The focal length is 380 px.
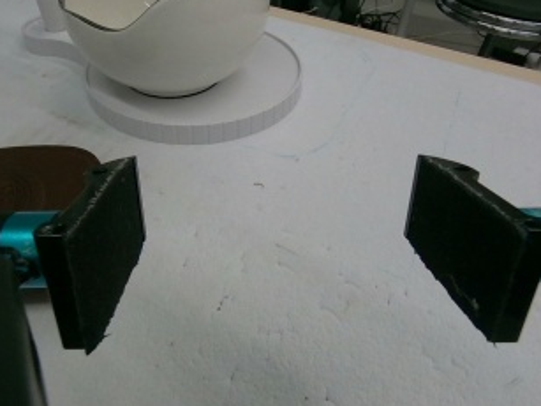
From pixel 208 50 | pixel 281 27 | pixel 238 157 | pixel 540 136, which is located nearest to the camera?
pixel 208 50

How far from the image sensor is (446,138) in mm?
273

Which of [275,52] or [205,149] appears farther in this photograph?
[275,52]

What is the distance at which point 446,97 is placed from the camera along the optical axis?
309 millimetres

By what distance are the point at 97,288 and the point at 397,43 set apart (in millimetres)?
392

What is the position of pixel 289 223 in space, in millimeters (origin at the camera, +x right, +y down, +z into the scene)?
(10, 11, 210)

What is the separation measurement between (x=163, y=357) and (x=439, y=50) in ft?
1.232

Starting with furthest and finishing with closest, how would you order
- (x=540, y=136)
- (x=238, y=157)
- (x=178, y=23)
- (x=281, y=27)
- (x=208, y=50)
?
(x=281, y=27) → (x=540, y=136) → (x=238, y=157) → (x=208, y=50) → (x=178, y=23)

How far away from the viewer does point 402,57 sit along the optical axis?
35.4 cm

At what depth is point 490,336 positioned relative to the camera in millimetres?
84

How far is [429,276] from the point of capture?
0.634ft

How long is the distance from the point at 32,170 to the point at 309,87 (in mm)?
208

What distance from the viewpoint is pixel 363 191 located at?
9.07 inches

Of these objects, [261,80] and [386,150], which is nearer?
[386,150]

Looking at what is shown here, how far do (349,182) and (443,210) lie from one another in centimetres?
13.7

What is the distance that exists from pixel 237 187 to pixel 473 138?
0.172m

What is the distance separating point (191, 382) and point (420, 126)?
0.747 feet

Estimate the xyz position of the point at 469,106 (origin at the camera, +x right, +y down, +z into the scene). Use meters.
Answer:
(0.152, -0.074, 0.303)

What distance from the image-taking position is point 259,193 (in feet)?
0.732

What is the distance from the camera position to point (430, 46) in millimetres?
388

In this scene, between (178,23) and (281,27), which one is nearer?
(178,23)

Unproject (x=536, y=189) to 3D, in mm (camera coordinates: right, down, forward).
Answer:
(162, -8, 244)

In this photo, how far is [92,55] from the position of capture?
223 mm
